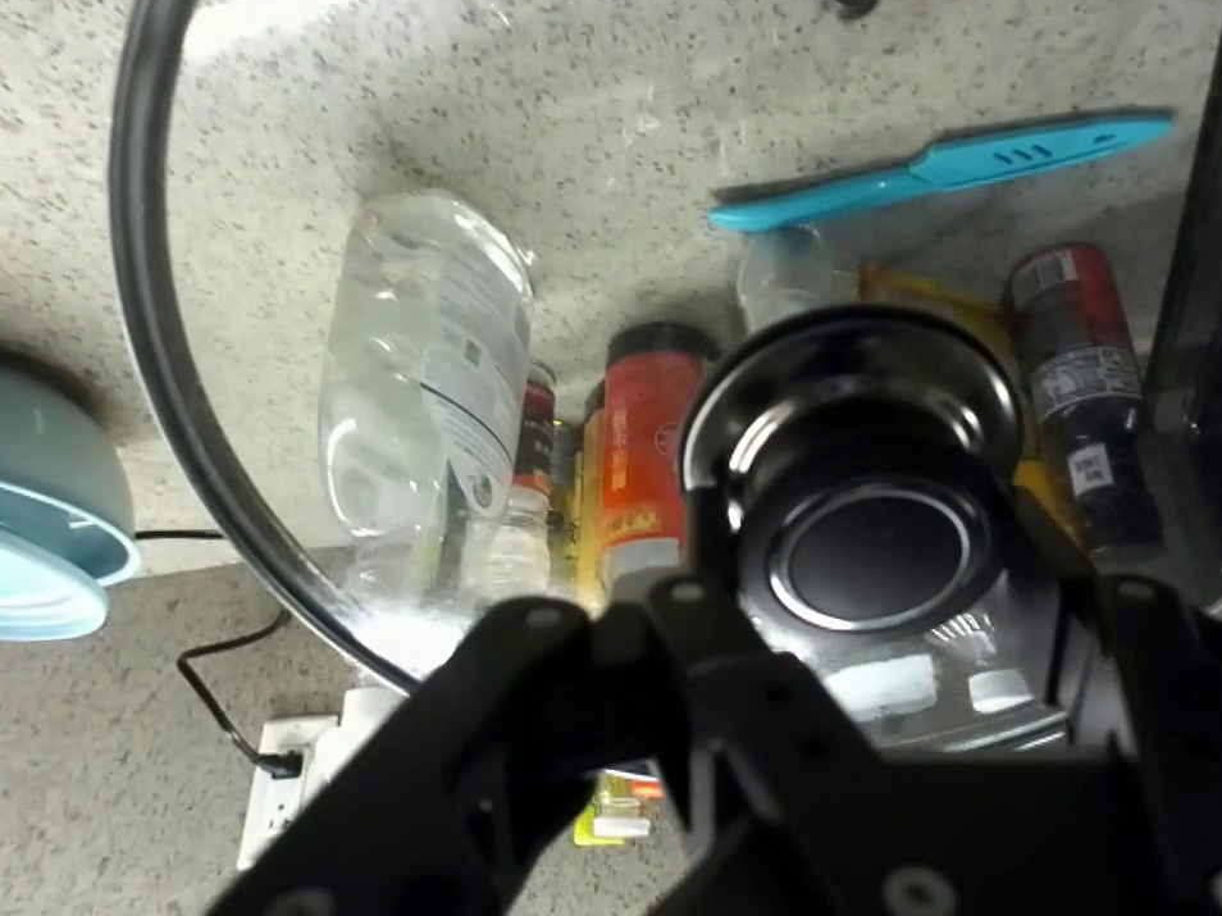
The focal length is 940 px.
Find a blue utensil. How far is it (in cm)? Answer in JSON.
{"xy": [997, 155], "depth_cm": 40.5}
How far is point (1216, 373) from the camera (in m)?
0.496
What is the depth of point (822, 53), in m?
0.364
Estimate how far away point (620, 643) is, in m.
0.121
